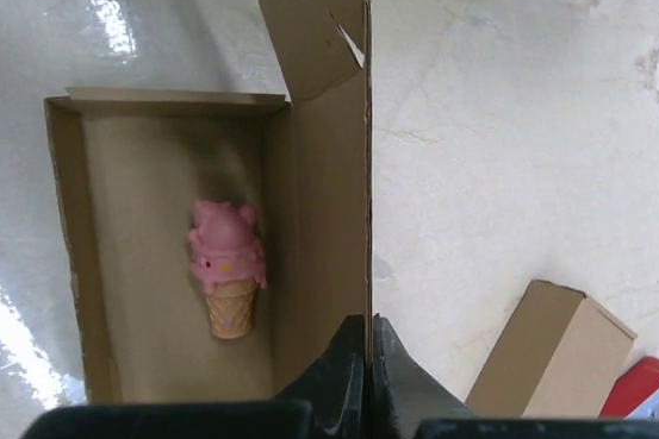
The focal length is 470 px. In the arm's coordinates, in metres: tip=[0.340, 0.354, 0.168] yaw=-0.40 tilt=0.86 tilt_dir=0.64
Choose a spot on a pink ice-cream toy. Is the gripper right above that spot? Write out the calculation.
Pink ice-cream toy: at (227, 249)
Going straight down, the gripper lands at: (315, 291)
Offset right in the image ≈ -0.015 m
Offset up in the image ≈ 0.008 m
Image right, in the arm's axes = (cos(yaw), sin(yaw)) = (cos(-0.40), sin(-0.40)) = (0.921, -0.389)
Image up, in the arm's axes = (-sin(yaw), cos(yaw)) = (0.389, 0.921)
Move = offset right · image right + offset up · image up = -0.015 · (0.921, -0.389) + 0.008 · (0.389, 0.921) = (-0.011, 0.013) m
Goal = tip + move = (0.340, 0.354) + (-0.011, 0.013) = (0.329, 0.367) m
Distance to move = √((-0.011)² + 0.013²) = 0.017 m
Lined up (within 0.02 m)? 0.017 < 0.02, so yes
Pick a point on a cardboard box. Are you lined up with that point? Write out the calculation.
Cardboard box: at (555, 362)
Going straight down, the gripper lands at: (315, 291)
Offset right in the image ≈ 0.223 m
Offset up in the image ≈ -0.096 m
Image right, in the arm's axes = (cos(yaw), sin(yaw)) = (cos(-0.40), sin(-0.40)) = (0.921, -0.389)
Image up, in the arm's axes = (-sin(yaw), cos(yaw)) = (0.389, 0.921)
Move = offset right · image right + offset up · image up = 0.223 · (0.921, -0.389) + (-0.096) · (0.389, 0.921) = (0.168, -0.175) m
Goal = tip + move = (0.340, 0.354) + (0.168, -0.175) = (0.508, 0.179) m
Distance to move = √(0.168² + (-0.175)²) = 0.243 m
Lined up (within 0.02 m)? 0.243 ≥ 0.02, so no
